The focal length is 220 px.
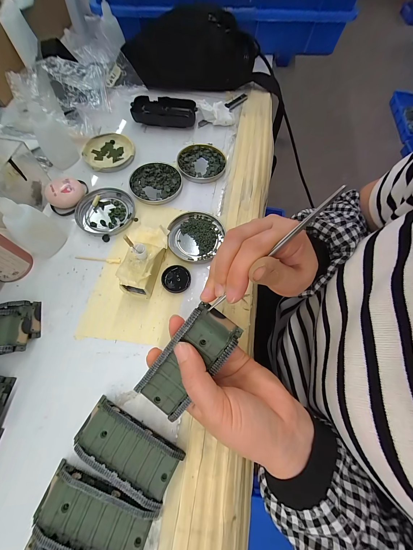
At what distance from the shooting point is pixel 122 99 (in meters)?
0.41

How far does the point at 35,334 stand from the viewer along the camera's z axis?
242 mm

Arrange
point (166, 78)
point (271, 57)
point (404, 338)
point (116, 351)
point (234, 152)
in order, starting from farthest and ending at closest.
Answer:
point (271, 57) > point (166, 78) > point (234, 152) > point (116, 351) > point (404, 338)

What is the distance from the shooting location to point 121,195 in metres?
0.33

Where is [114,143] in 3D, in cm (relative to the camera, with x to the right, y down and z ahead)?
(-15.5, -22.3, 36.7)

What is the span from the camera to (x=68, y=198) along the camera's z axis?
30.1cm

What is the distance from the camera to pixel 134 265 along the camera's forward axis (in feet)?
0.81

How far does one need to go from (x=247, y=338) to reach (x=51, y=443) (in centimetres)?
21.9

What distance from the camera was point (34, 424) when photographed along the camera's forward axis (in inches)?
8.35

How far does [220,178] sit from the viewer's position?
1.134 ft

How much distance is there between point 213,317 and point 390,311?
14.1cm

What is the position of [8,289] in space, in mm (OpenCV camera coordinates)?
(-241, 17, 264)

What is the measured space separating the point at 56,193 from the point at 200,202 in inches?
7.78

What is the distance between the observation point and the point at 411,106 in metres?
1.70

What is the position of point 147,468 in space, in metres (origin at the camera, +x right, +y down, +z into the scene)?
(-0.053, 0.172, 0.193)

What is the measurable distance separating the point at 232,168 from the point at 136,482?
0.40 metres

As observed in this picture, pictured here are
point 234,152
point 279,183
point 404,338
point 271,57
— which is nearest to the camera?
point 404,338

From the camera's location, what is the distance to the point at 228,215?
12.46 inches

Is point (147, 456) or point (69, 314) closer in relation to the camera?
point (147, 456)

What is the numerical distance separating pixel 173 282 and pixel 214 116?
0.32 m

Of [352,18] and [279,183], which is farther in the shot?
[279,183]

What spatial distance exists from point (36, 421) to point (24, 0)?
68.8 centimetres

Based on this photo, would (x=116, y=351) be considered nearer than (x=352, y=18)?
Yes
